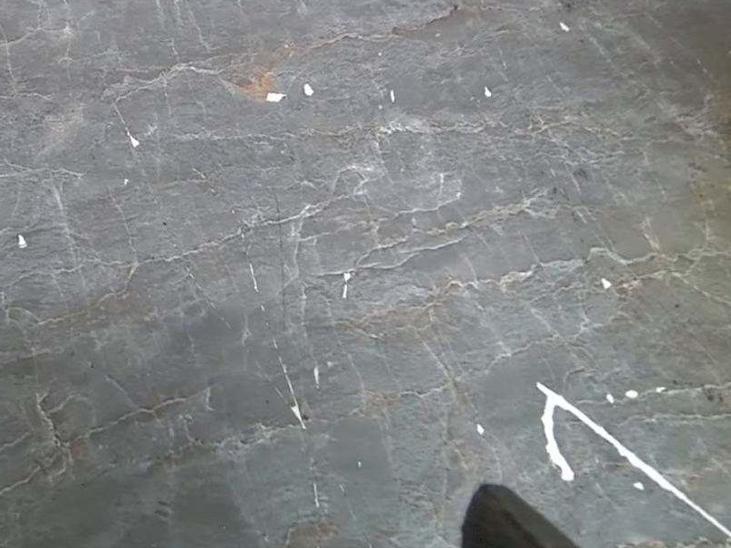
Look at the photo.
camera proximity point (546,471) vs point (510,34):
Point (546,471)
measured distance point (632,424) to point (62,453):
168 millimeters
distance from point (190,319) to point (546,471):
109 millimeters
